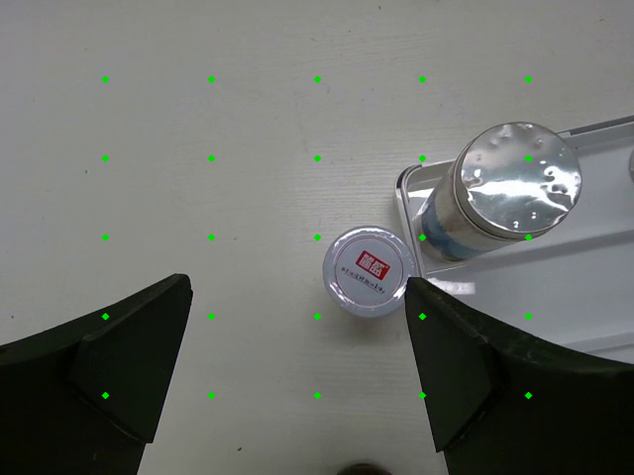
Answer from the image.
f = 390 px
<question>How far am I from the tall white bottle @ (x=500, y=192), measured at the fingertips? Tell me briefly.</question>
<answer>Looks like 0.112 m.</answer>
